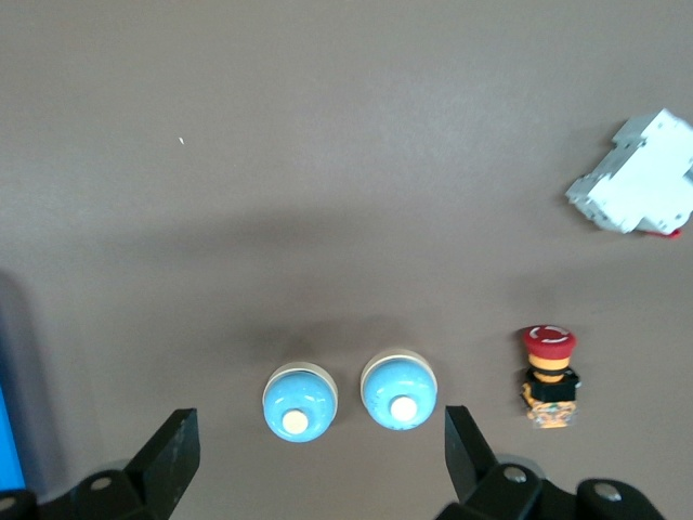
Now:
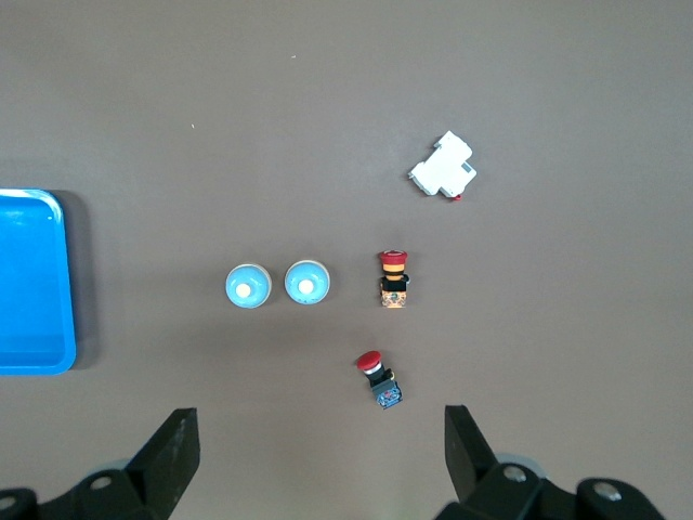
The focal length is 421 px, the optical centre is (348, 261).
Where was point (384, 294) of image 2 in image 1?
[536, 405]
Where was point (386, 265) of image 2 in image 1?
[536, 359]
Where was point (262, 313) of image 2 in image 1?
[324, 442]
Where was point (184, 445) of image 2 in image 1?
on the gripper
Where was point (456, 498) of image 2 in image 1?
on the gripper
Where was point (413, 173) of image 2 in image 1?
[587, 195]
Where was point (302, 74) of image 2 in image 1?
[369, 27]
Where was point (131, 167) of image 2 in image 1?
[86, 218]
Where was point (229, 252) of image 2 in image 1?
[262, 347]
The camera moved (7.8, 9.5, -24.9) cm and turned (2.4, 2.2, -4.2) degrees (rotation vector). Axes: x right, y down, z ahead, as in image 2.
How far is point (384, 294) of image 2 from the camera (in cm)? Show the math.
Same point in image 1: (536, 405)
Lens distortion: small
Without the rotation = (536, 405) rotated by (-2.4, -2.2, 4.2) degrees = (508, 435)
Disparity in y = 435 - 294 = 141 px
Pixels from centre = 435 - 261 = 174 px
Depth = (focal length · move down - pixels from centre · move ahead) / disparity = (421 · 9.5 - 174 · (-24.9)) / 141 = (3999.5 - (-4332.6)) / 141 = 8332.1 / 141 = 59.1 cm
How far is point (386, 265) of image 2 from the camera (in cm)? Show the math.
Same point in image 1: (536, 359)
Lens distortion: small
Without the rotation = (536, 359) rotated by (-2.4, -2.2, 4.2) degrees = (511, 389)
Disparity in x = 511 - 386 = 125 px
Pixels from centre = 511 - 348 = 163 px
Depth = (focal length · move right - pixels from centre · move ahead) / disparity = (421 · 7.8 - 163 · (-24.9)) / 125 = (3283.8 - (-4058.7)) / 125 = 7342.5 / 125 = 58.7 cm
